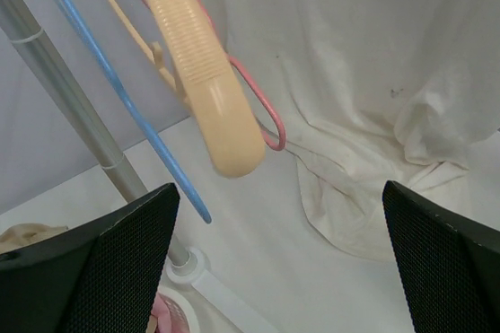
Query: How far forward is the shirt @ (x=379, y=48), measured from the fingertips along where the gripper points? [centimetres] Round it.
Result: 34 centimetres
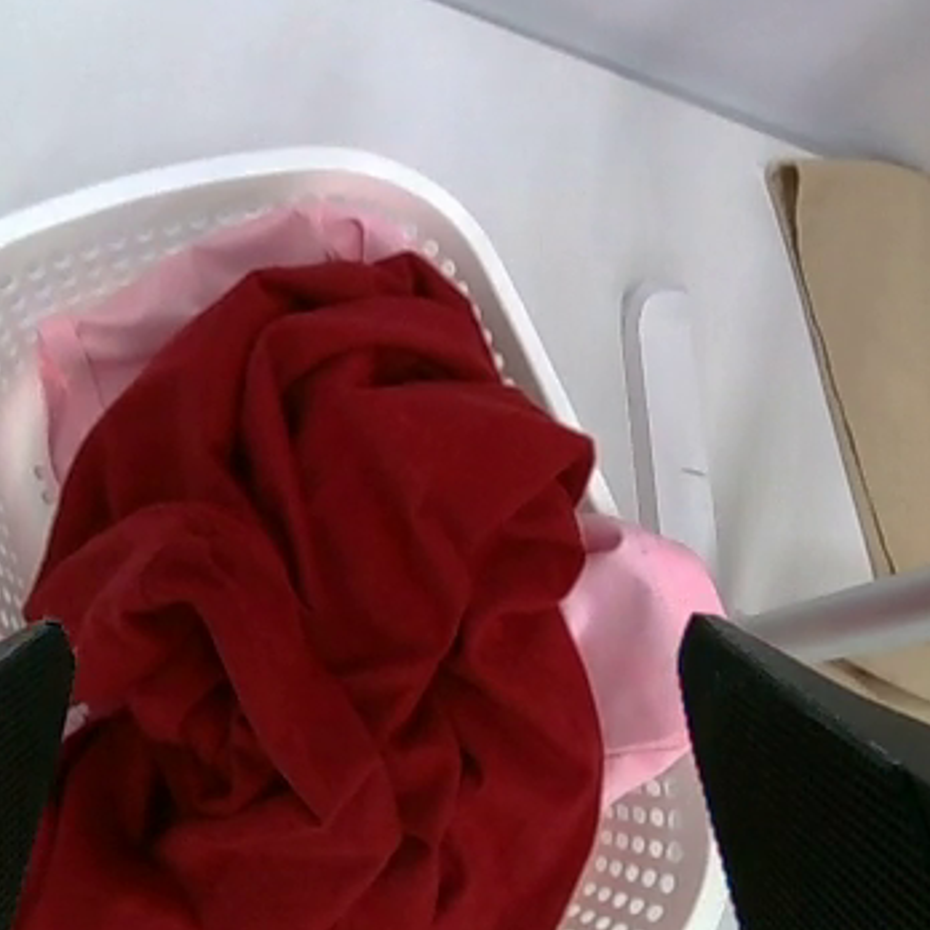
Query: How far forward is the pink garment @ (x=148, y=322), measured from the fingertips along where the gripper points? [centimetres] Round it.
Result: 27 centimetres
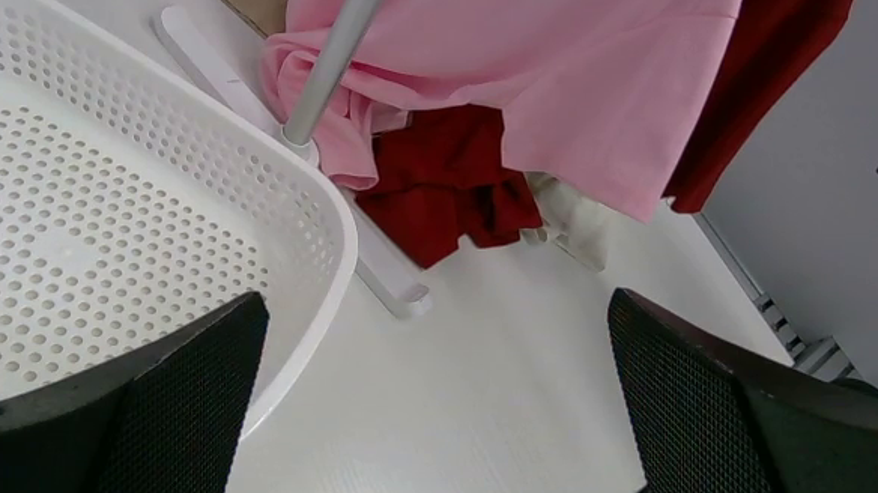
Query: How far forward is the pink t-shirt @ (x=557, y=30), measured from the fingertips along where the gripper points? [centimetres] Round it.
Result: 29 centimetres
